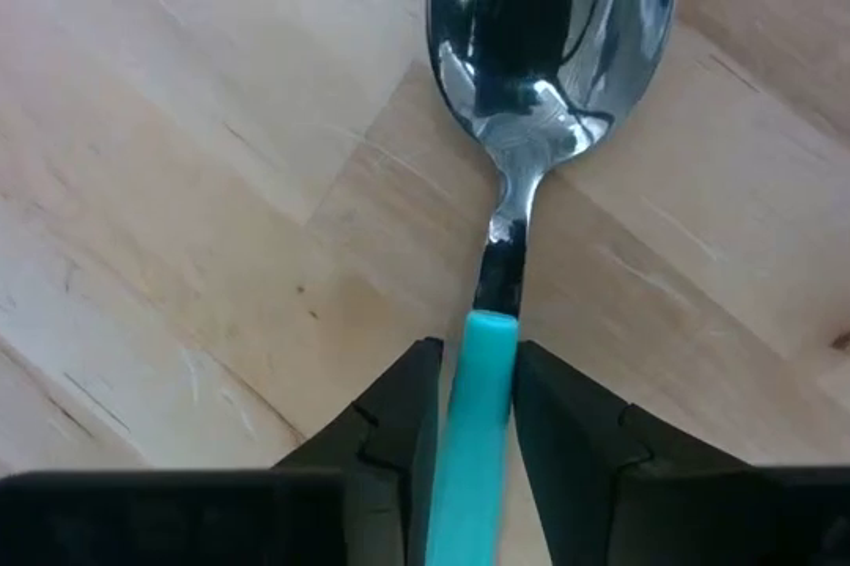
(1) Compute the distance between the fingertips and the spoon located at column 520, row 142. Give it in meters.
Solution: 0.047 m
